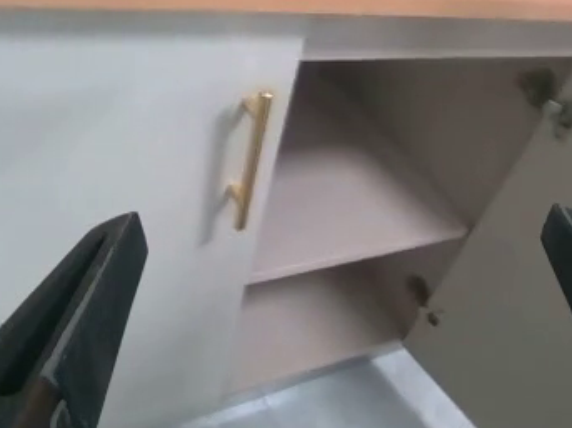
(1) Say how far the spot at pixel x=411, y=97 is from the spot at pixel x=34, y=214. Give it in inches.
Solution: Roughly 25.6 inches
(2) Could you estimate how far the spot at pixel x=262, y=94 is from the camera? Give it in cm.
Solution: Roughly 44.0 centimetres
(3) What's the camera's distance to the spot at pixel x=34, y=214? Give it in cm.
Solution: Roughly 45.0 centimetres
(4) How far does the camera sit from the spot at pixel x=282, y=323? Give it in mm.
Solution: Roughly 959 millimetres
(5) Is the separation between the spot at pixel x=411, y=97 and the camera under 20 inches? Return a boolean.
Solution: False
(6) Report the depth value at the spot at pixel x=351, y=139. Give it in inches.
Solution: Roughly 36.7 inches
